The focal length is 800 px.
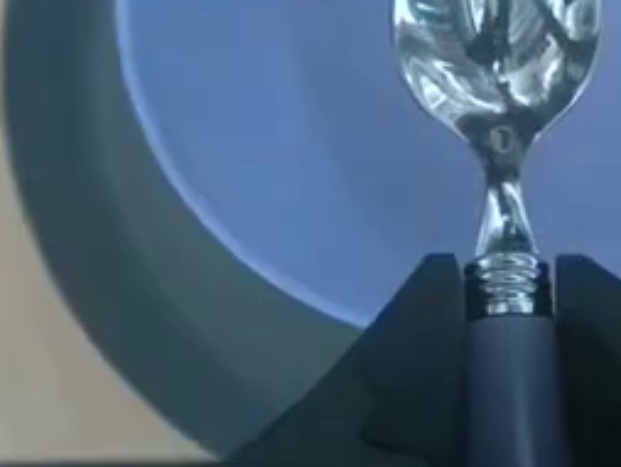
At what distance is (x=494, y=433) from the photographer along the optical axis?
8.7cm

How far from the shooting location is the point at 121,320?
0.242 meters

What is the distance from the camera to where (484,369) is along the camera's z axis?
9.0 cm

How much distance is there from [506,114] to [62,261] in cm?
16.5

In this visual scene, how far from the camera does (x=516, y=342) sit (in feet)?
0.297

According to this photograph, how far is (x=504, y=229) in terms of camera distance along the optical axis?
10.4 cm

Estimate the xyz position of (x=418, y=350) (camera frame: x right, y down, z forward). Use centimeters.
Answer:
(1.0, 1.1, 7.6)

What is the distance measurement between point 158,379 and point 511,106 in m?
0.157

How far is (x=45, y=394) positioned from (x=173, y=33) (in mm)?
127

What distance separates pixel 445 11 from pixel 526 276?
0.144ft

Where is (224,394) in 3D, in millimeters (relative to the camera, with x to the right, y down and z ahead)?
(-24, 47, 243)

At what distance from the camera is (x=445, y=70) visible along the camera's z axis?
0.116 m

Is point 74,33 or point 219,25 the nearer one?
point 219,25

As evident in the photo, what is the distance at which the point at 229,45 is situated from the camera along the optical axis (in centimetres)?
20.7

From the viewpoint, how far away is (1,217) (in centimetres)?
26.2

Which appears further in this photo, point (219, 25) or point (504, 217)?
point (219, 25)

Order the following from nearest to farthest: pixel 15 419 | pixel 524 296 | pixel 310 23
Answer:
1. pixel 524 296
2. pixel 310 23
3. pixel 15 419

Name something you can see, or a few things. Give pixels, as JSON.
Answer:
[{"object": "lavender bowl", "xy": [266, 6]}]
